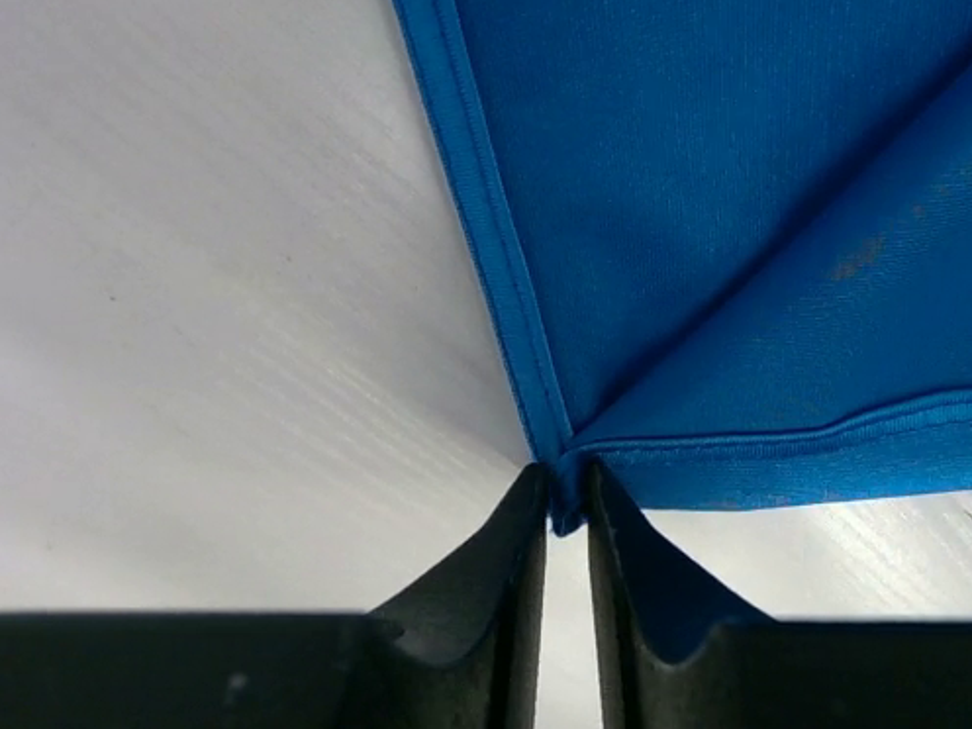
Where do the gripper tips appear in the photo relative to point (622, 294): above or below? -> below
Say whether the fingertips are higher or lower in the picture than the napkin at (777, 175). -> lower
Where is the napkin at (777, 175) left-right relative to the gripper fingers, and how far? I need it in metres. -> right 0.034 m
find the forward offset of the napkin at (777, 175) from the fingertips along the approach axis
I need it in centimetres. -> roughly 2.1 cm
